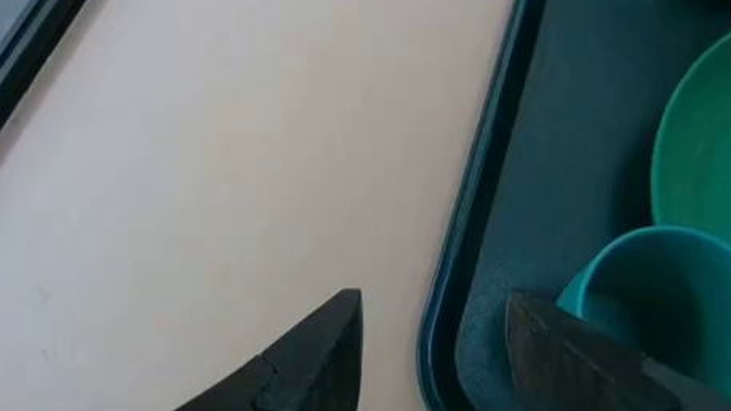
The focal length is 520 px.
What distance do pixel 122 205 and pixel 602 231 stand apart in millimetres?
330

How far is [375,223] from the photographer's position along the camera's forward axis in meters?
0.351

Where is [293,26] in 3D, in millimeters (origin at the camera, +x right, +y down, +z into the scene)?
(-55, -138, 405)

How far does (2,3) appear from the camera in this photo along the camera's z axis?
418 millimetres

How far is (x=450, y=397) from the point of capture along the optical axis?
0.980 ft

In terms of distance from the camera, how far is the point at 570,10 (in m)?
0.382

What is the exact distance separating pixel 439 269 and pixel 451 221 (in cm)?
3.3

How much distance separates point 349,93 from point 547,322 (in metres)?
0.316

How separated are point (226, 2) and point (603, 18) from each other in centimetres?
29.2

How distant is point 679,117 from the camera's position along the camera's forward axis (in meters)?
0.318

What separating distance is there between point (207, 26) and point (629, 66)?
0.322 meters

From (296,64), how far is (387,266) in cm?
16.8

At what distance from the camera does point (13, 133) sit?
0.392 meters

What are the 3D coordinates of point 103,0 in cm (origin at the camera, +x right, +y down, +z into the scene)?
(-20.9, -16.3, 42.5)

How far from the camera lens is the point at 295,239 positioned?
1.159ft

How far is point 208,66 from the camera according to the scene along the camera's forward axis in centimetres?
40.4

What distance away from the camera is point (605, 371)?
67 millimetres

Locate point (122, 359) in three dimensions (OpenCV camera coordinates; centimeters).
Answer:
(-15.8, 10.0, 34.0)
